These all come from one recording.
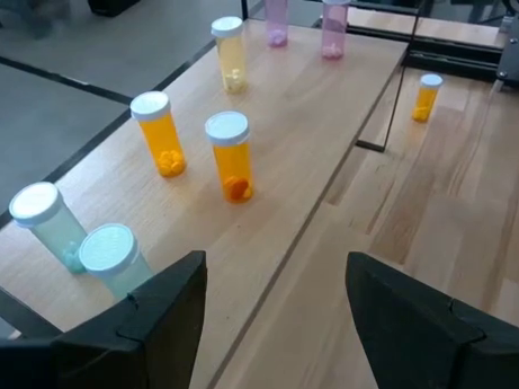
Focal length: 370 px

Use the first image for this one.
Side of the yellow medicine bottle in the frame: left.
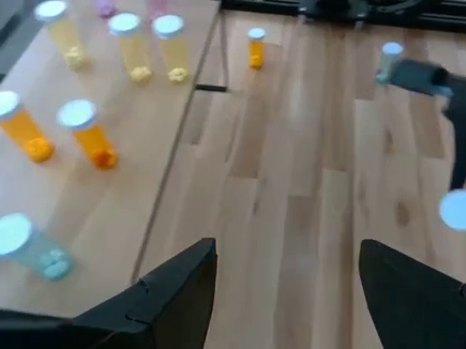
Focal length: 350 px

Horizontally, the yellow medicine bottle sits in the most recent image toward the left.
